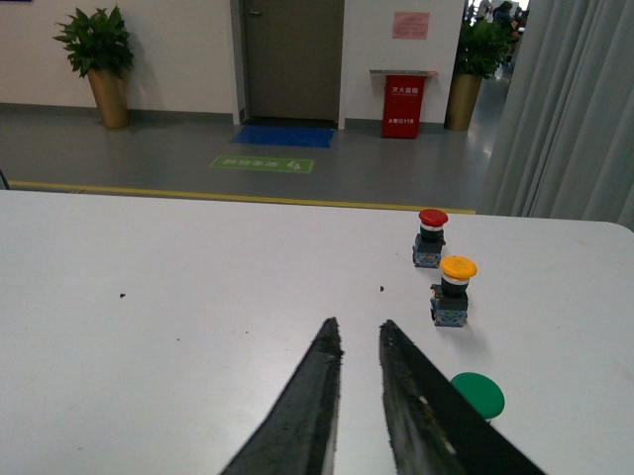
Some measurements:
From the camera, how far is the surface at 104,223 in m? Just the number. 0.629
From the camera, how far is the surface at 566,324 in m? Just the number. 0.444
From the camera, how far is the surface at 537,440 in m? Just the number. 0.326
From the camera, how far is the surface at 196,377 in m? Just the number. 0.373
